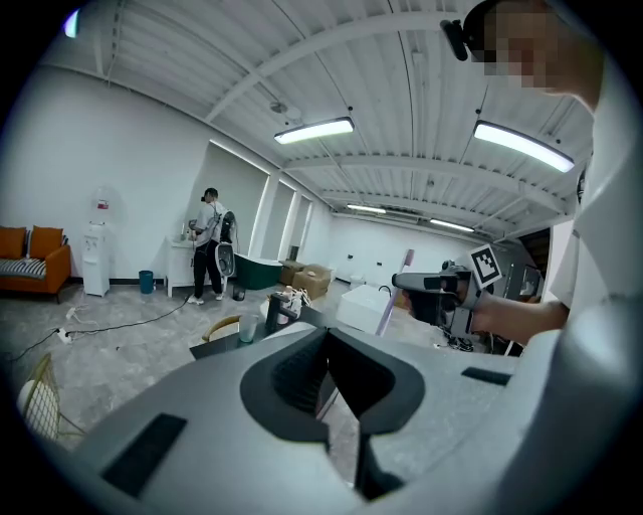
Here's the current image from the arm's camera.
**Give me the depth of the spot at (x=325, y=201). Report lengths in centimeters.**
about 488.7 cm

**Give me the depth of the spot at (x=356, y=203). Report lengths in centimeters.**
about 443.1 cm

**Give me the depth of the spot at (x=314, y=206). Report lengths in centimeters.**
about 474.0 cm

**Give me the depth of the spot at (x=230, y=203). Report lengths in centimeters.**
about 262.5 cm

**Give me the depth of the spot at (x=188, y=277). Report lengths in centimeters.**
about 179.4 cm

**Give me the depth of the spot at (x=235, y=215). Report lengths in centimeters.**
about 279.2 cm

